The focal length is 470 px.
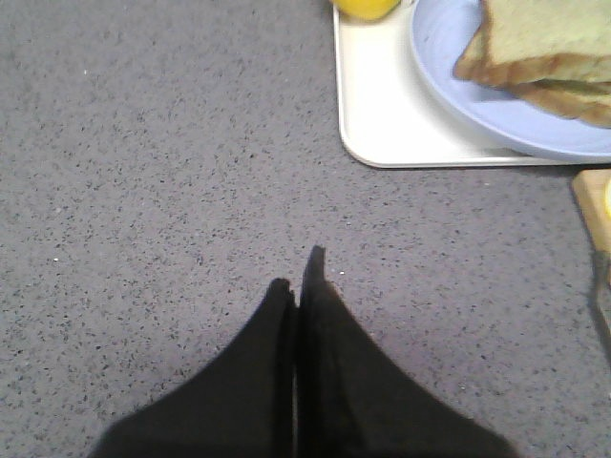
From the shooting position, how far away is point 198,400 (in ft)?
0.22

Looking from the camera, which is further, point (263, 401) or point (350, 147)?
point (350, 147)

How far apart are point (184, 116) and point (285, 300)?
0.30 meters

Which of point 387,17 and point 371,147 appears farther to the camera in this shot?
point 387,17

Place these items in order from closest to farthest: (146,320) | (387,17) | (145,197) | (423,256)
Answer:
(146,320), (423,256), (145,197), (387,17)

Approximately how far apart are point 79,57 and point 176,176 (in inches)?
6.22

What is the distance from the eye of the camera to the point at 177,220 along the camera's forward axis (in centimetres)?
33.0

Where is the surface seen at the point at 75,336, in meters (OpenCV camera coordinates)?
(-0.141, 0.079, 0.290)

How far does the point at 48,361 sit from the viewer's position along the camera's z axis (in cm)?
28.2

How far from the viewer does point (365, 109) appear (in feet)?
1.25

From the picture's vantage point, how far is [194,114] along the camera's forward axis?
379mm

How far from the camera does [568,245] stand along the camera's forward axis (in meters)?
0.32

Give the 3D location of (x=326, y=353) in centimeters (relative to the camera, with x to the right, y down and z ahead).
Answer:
(0.4, 2.7, 8.5)

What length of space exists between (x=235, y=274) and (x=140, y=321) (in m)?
0.06

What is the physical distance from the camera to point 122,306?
299 mm

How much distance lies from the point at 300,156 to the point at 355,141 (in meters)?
0.04

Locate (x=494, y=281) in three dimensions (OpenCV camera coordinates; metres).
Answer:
(0.123, 0.048, 0.308)

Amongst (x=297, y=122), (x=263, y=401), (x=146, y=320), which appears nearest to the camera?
(x=263, y=401)

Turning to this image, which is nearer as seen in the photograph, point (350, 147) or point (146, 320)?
point (146, 320)

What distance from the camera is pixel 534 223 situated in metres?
0.33

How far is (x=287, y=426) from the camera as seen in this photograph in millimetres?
78

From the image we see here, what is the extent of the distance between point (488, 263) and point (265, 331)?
0.26m

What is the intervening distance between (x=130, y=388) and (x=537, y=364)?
240 mm
